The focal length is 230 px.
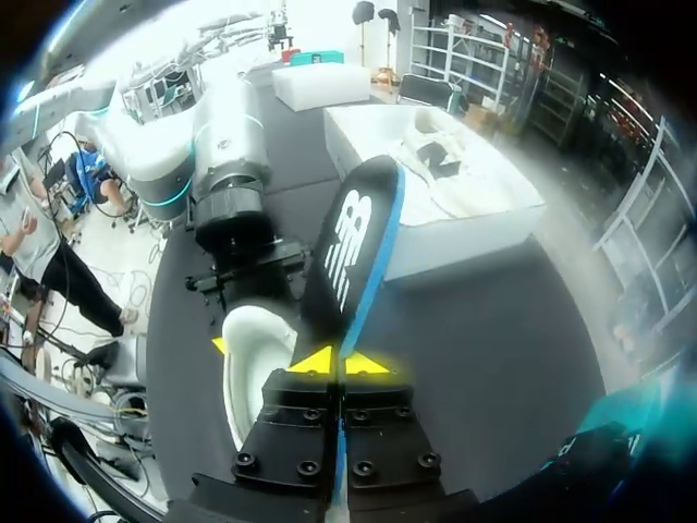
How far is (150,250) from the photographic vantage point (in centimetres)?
137.1

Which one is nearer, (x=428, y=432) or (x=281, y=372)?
(x=281, y=372)

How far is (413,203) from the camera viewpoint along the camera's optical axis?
1.214ft

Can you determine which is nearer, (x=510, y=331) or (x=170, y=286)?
(x=510, y=331)

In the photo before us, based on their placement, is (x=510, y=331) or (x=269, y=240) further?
(x=510, y=331)

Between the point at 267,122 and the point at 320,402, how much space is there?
803 millimetres

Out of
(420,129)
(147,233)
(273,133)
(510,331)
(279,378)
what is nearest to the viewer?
(279,378)

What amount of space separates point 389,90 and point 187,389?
14.595 ft

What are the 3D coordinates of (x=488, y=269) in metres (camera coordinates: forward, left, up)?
(0.296, -0.222, -0.010)

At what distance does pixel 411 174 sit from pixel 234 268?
365mm

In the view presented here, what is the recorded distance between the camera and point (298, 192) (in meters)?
0.402

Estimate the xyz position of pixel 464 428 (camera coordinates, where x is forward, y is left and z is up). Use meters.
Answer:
(0.181, -0.138, -0.186)

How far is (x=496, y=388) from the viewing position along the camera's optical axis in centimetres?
20.2

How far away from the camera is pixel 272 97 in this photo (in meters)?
0.858

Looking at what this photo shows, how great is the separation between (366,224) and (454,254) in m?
0.226

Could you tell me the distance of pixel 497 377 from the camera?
209mm

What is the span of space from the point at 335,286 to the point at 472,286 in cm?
24.7

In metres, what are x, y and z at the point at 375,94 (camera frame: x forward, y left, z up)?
(2.967, -0.546, 2.722)

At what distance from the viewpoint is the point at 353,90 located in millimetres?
686

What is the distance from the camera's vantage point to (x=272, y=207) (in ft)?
1.255

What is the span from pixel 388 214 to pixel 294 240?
0.152 metres

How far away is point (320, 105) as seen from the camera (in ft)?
2.274

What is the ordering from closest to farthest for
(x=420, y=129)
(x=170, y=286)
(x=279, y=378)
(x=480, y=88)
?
(x=279, y=378) < (x=170, y=286) < (x=420, y=129) < (x=480, y=88)
